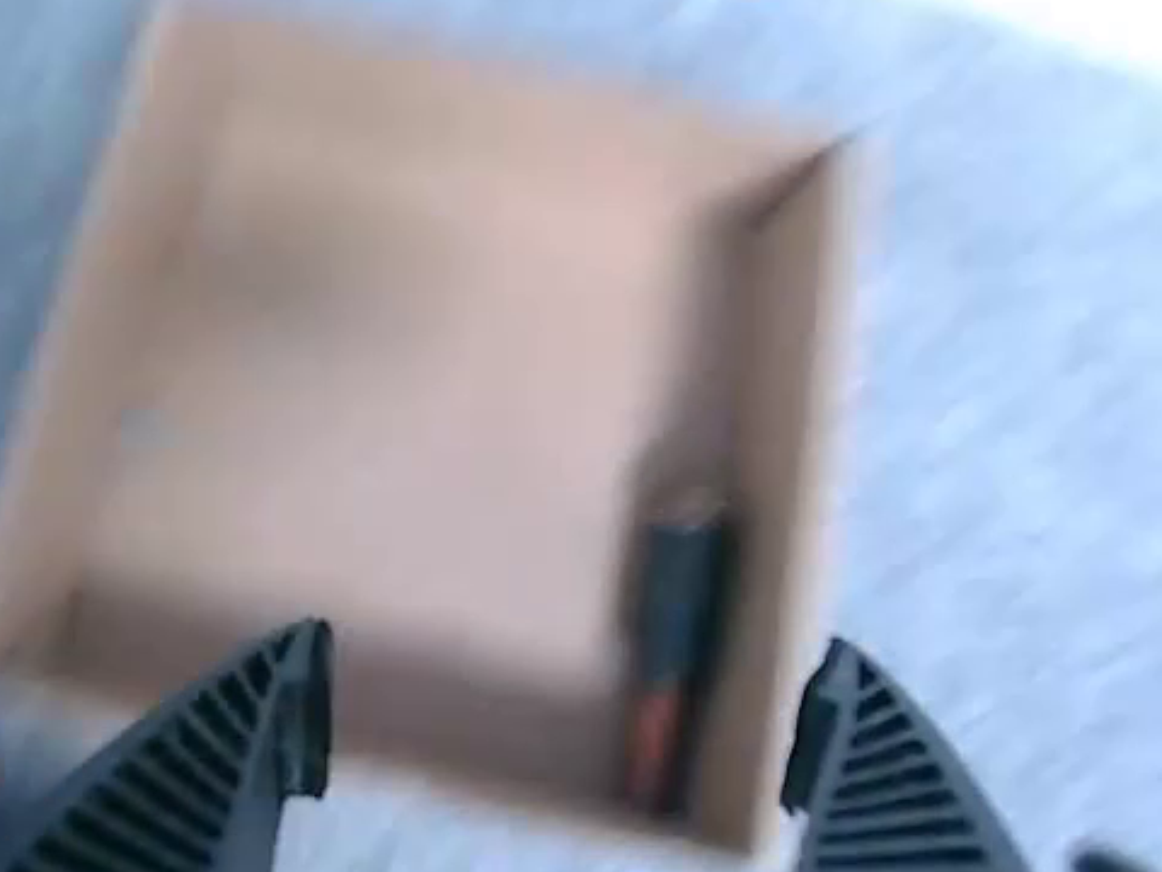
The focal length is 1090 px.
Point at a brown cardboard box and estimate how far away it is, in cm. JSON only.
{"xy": [405, 303], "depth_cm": 26.0}
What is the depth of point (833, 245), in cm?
21.7
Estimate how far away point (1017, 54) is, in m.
0.283
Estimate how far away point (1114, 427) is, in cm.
26.2
